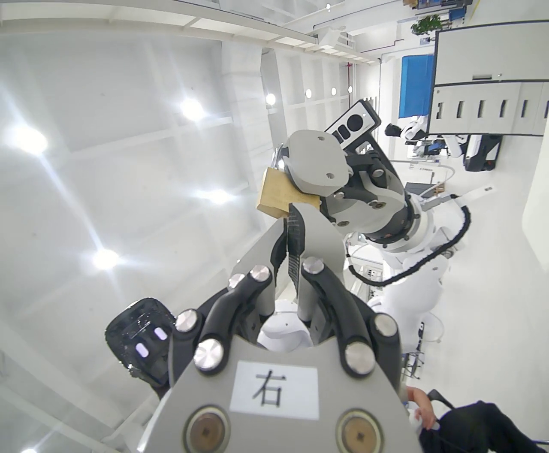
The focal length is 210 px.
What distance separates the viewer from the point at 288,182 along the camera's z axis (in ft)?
0.488

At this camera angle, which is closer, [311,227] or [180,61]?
[311,227]

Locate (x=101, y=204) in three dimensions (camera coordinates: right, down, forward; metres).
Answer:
(-1.926, -0.068, 2.134)

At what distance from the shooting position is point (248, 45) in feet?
10.103

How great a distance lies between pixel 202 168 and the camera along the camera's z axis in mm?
3137

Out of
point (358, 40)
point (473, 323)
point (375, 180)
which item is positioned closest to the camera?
point (375, 180)

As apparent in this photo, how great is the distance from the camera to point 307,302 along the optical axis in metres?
0.092

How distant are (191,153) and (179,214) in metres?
0.901

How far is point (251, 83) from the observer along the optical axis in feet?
11.474

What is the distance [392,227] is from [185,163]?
305.8 cm

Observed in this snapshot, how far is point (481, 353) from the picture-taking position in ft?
4.844

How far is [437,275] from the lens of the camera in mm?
365

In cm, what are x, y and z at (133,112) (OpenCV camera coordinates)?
(-169.1, -115.3, 231.3)

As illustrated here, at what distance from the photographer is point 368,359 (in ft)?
0.188

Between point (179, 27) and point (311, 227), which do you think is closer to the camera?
point (311, 227)

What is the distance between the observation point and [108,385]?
2.307 m

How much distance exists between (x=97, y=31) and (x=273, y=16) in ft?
10.813

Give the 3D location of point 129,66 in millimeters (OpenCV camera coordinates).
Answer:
(-1705, -1661, 2215)

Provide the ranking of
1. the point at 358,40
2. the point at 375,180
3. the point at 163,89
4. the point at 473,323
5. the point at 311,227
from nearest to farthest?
1. the point at 311,227
2. the point at 375,180
3. the point at 473,323
4. the point at 163,89
5. the point at 358,40

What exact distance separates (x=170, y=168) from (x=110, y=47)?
1.438 m

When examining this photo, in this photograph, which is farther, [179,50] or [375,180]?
[179,50]

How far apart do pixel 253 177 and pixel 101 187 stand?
2257 mm

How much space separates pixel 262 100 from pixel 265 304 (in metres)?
4.200
